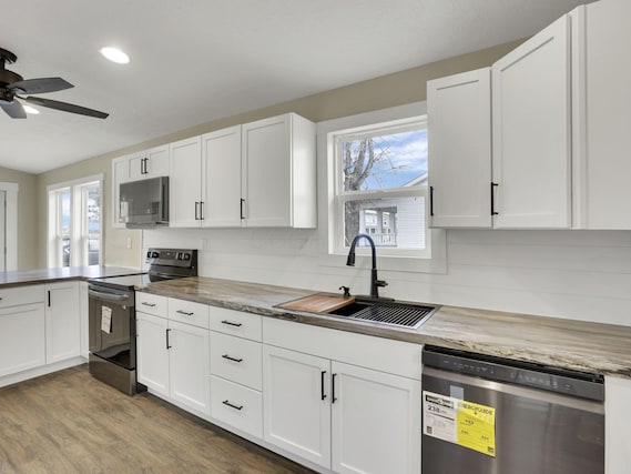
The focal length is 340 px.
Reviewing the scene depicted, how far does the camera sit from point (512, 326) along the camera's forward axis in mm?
1528

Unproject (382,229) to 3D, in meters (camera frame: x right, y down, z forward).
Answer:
(0.46, -0.05, 2.32)

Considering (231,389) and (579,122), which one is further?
(231,389)

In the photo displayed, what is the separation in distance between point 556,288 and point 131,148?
14.5 feet

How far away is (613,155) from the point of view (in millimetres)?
1183

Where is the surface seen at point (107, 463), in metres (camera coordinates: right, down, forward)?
(-1.21, 1.31, 1.97)

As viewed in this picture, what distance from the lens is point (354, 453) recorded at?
5.35 feet

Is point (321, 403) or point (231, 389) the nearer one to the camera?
point (321, 403)

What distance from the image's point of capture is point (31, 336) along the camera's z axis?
3.05 m

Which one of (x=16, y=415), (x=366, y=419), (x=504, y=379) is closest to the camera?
(x=504, y=379)

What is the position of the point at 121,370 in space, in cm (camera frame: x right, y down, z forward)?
(-159, 109, 280)

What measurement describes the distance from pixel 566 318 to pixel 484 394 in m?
0.74

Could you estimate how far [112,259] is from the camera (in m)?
4.27

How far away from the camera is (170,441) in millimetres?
2171

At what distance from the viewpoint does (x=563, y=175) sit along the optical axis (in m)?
1.30

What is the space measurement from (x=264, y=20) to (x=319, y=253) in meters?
1.47

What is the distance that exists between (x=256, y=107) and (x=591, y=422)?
283 cm

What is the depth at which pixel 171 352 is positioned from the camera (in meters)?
2.45

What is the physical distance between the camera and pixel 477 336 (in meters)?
1.38

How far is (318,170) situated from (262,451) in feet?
6.14

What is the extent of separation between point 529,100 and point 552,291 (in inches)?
36.8

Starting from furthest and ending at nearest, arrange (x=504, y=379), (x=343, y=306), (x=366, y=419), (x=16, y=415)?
(x=16, y=415), (x=343, y=306), (x=366, y=419), (x=504, y=379)

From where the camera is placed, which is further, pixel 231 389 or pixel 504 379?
pixel 231 389
